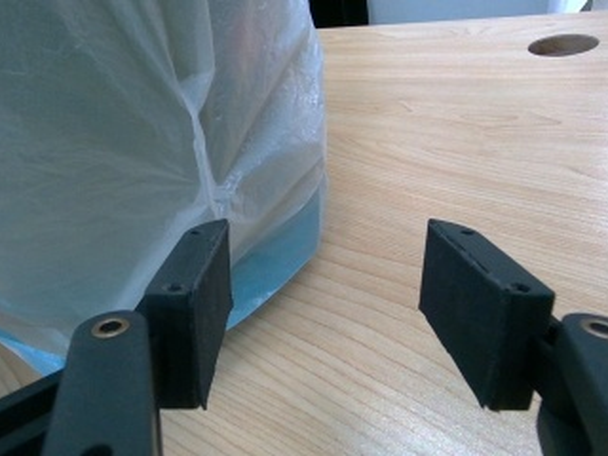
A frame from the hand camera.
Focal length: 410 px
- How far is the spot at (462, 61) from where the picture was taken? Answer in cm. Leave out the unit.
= 36.7
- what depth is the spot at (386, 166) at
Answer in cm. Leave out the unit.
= 26.5
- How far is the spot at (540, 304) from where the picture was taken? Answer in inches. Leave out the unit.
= 2.8
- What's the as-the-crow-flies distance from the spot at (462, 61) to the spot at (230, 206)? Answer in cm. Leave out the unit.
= 30.1
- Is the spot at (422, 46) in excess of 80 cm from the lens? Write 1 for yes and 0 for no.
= 0
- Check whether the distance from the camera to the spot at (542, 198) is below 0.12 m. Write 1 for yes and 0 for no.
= 0
